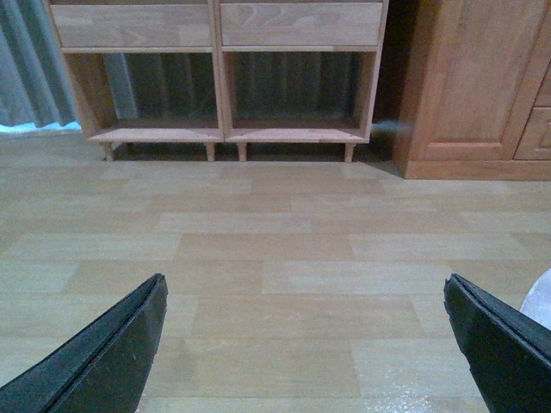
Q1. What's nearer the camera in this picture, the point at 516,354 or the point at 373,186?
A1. The point at 516,354.

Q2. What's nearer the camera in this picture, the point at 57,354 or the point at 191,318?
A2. The point at 57,354.

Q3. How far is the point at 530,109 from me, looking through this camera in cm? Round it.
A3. Around 116 cm.

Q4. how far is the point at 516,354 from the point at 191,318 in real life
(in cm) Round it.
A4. Around 75 cm.

